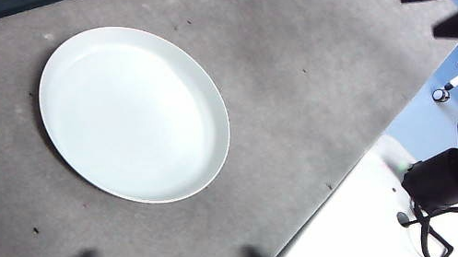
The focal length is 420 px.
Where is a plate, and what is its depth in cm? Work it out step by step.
Pixel: (134, 113)
Opposite edges: (63, 43), (205, 186)
Size in pixels = sqrt((205 - 63)^2 + (186 - 43)^2) = 202 px
Physical size: about 18.7 cm
Distance = focal length * physical size / size in pixels = 420 * 18.7 / 202 = 38.9 cm
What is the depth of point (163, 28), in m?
0.474
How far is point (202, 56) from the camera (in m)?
0.481
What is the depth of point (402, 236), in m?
0.494
